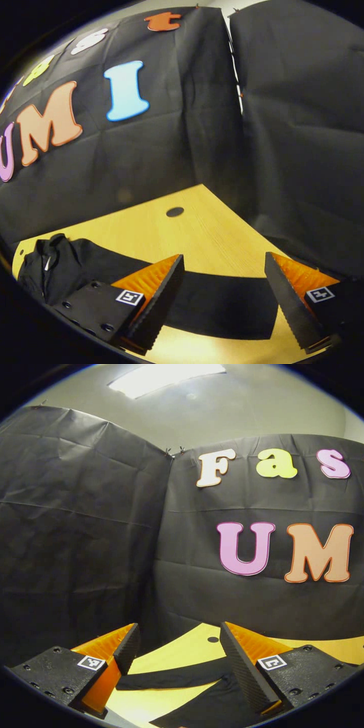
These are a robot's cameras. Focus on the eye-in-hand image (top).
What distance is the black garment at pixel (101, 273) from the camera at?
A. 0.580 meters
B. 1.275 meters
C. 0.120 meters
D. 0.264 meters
D
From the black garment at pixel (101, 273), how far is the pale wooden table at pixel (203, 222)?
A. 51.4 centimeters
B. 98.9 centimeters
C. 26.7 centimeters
C
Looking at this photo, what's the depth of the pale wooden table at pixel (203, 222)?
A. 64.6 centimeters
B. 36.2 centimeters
B
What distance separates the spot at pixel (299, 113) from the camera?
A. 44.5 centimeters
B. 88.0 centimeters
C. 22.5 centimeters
A
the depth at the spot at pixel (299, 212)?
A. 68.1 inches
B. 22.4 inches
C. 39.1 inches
B
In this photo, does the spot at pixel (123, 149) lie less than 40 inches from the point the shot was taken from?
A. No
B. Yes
B
